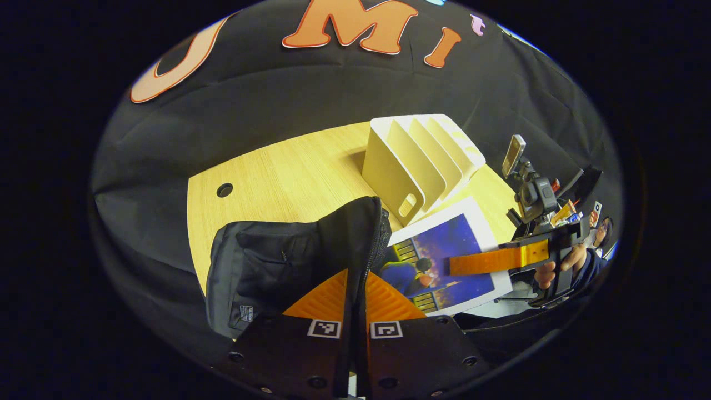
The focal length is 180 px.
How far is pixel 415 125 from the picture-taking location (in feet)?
1.530

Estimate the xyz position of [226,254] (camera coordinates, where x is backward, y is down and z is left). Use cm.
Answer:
(-27.8, 11.6, 25.7)

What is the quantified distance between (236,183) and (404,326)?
557 mm

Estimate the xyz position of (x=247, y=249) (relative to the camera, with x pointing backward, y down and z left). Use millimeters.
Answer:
(-304, 105, 216)

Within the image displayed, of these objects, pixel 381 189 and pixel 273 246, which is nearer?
pixel 273 246

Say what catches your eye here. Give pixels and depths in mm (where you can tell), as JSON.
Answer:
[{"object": "black schoolbag", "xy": [289, 261], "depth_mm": 317}, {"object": "book", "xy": [444, 258]}, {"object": "cream bookshelf", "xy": [420, 158], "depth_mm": 409}]

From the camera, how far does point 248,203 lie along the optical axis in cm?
42.0

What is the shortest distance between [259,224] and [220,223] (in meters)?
0.145

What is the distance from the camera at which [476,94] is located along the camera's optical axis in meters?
0.545

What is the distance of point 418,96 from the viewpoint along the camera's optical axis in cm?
63.4

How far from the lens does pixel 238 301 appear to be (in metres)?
0.223

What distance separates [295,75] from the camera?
33.8 cm

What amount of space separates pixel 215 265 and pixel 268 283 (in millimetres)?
118

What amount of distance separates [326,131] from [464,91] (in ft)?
2.277

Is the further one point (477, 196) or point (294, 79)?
point (477, 196)

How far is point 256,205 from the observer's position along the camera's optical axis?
0.422m

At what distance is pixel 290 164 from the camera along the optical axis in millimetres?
520

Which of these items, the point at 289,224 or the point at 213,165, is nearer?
the point at 289,224
